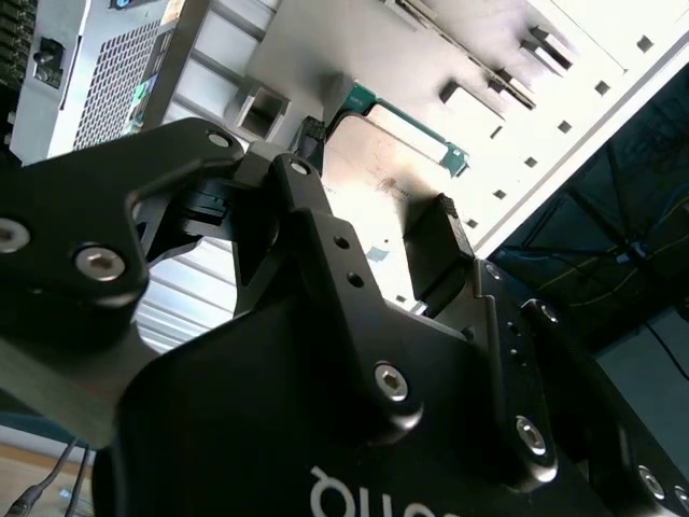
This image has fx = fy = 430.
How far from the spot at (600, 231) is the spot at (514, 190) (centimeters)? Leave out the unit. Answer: 120.9
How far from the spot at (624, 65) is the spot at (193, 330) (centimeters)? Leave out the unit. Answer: 50.8
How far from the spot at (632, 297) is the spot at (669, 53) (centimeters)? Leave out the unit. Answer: 152.6
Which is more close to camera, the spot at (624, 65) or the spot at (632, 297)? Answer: spot at (624, 65)
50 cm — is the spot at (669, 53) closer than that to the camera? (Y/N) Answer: Y
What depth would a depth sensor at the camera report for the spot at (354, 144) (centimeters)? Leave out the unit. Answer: 13.9
